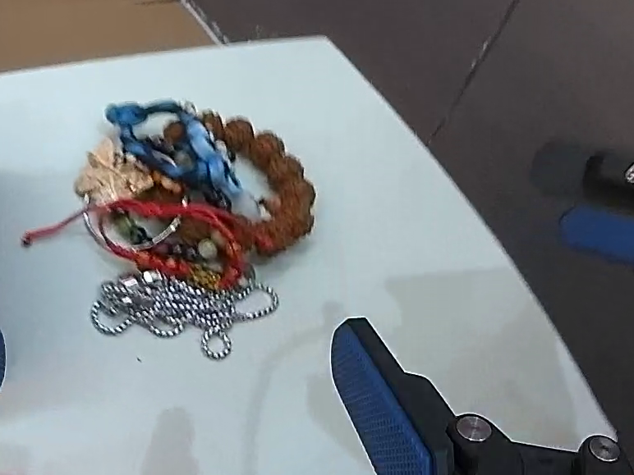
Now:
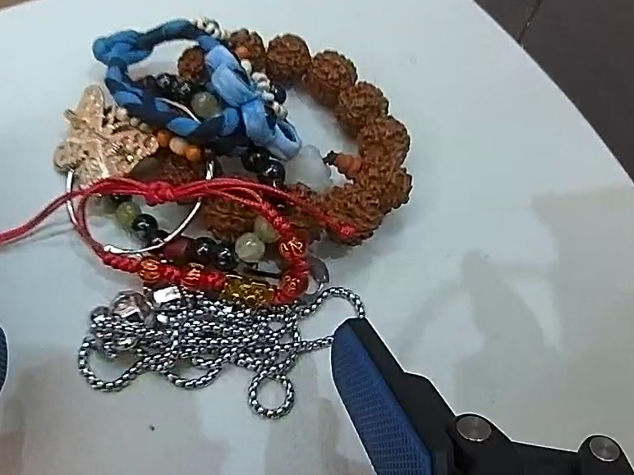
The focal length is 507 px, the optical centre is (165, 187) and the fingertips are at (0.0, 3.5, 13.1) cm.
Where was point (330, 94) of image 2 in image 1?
[264, 160]
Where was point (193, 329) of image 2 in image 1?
[168, 298]
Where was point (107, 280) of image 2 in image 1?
[109, 265]
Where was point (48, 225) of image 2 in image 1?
[70, 227]
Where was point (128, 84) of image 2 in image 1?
[135, 140]
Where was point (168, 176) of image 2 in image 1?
[158, 201]
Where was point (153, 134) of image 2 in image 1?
[149, 173]
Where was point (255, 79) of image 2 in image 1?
[218, 146]
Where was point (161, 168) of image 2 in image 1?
[152, 196]
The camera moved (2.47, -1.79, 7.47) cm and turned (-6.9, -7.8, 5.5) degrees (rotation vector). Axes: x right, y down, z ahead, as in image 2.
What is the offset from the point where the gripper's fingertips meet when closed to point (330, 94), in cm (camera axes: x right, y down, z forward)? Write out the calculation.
Match in image 1: (264, 160)
Lens distortion: too large to triangulate
Depth ≈ 16.4 cm
Right of the camera ≈ 5.6 cm
Down from the camera ≈ -3.2 cm
Offset = (right, down, depth) - fingertips = (5.6, -3.2, 16.4) - (0.0, 3.5, 13.1) = (5.6, -6.7, 3.3) cm
Would the fingertips close on that exact spot? no
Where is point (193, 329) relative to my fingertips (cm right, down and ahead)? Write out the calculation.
Match in image 1: (168, 298)
Lens distortion: small
Without the rotation = (168, 298) rotated by (6.9, 7.8, -5.5) degrees = (244, 232)
Parallax in y = 232 - 329 = -97 px
Pixels from centre = 232 - 187 = 45 px
Depth = (focal length × move down - pixels from centre × move ahead) / parallax = (507 × (-1.79) - 45 × 7.47) / (-97) = (-907.53 - 336.15) / (-97) = -1243.68 / (-97) = 12.8 cm
Right of the camera = (x - centre x) × depth / focal length = (193 - 165) × 12.8 / 507 = 0.7 cm
Down from the camera = (y - centre y) × depth / focal length = (329 - 187) × 12.8 / 507 = 3.6 cm
Offset = (right, down, depth) - fingertips = (0.7, 3.6, 12.8) - (0.0, 3.5, 13.1) = (0.7, 0.1, -0.3) cm
Would the fingertips close on that exact spot? yes
